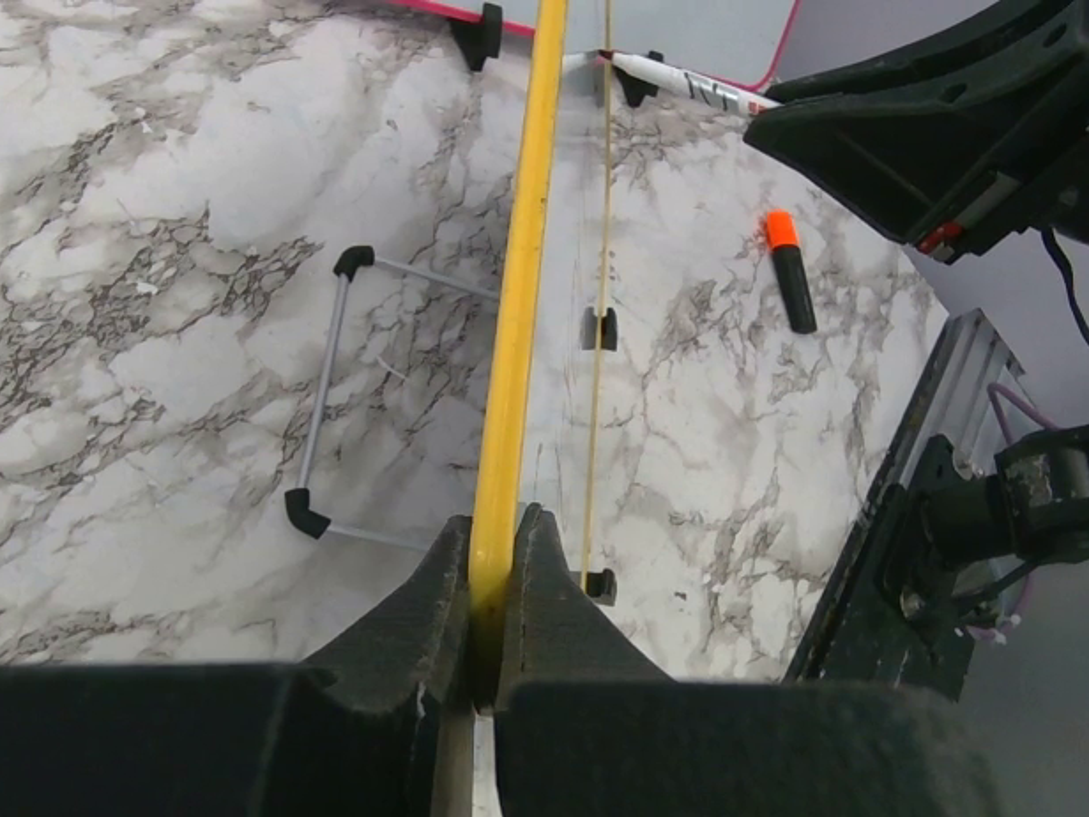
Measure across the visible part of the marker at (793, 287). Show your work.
Physical size ~ 10.8 cm
Edge pixels: (776, 210), (803, 333)
Size in pixels = sqrt((803 - 776)**2 + (333 - 210)**2) = 126 px
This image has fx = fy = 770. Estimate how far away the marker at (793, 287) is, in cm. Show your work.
Distance from the camera = focal length * physical size / size in pixels = 770 * 10.8 / 126 = 66.0 cm
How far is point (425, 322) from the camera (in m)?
0.42
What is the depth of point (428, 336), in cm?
41.7
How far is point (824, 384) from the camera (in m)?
0.62
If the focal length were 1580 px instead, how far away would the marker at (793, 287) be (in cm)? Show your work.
Distance from the camera = focal length * physical size / size in pixels = 1580 * 10.8 / 126 = 135.4 cm
